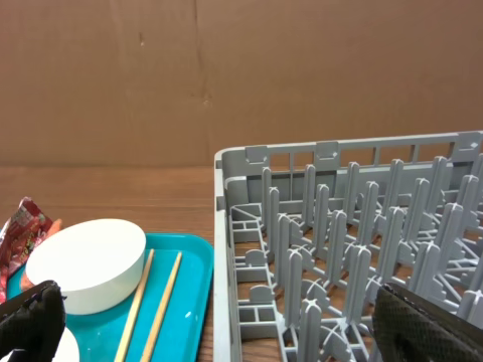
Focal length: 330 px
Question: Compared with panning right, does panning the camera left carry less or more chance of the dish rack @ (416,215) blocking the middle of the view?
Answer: less

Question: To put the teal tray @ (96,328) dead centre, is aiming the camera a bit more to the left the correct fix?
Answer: yes

